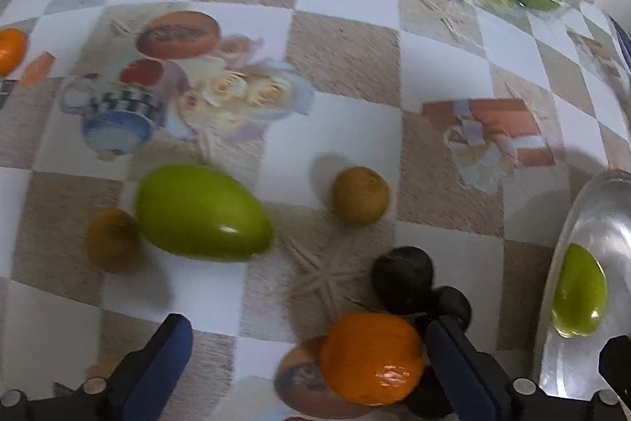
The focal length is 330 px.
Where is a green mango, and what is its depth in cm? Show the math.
Position in the image: (195, 211)
Endpoints: (200, 258), (210, 167)
Size in pixels = √((210 − 200)² + (258 − 167)²) = 92 px
Actual size ≈ 3.4 cm
Depth = focal length × actual size ÷ size in pixels = 330 × 3.4 ÷ 92 = 12.2 cm
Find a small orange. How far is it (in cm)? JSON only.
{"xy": [371, 355], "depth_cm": 11.0}
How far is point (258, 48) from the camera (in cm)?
16.4
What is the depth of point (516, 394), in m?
0.06
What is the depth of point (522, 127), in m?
0.18
